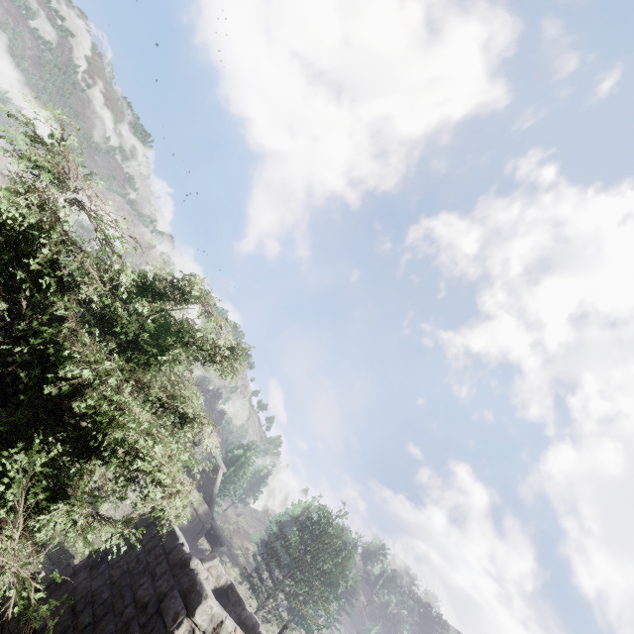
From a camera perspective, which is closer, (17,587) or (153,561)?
(17,587)

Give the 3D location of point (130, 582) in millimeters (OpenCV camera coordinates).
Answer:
(-4360, 6211, 7402)

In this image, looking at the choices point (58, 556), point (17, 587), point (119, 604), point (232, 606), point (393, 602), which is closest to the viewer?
point (17, 587)

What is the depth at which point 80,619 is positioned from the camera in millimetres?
7070

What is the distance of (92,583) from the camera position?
784 centimetres

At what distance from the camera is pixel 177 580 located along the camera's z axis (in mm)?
6945

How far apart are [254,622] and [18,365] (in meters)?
11.1

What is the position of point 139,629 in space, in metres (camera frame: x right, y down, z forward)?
(-3.54, 6.22, 6.30)

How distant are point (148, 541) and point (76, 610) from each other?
5.72ft

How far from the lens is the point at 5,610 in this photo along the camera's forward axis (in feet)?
26.8

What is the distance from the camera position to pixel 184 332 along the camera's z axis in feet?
18.8

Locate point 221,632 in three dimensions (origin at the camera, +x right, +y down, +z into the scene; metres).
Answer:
(-1.97, 6.51, 6.54)

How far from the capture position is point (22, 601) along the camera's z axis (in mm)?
3258

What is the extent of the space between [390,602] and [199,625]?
3679 inches

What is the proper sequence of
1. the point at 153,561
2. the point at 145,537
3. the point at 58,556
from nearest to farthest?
the point at 153,561
the point at 145,537
the point at 58,556

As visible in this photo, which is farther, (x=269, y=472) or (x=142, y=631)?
(x=269, y=472)

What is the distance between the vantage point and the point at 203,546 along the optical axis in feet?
105

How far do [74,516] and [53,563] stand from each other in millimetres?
13339

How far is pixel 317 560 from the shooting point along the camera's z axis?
23.2m

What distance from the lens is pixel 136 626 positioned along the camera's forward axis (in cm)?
638

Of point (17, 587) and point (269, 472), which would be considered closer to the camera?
point (17, 587)

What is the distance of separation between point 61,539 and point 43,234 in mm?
16497

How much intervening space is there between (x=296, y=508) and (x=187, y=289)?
40337 mm
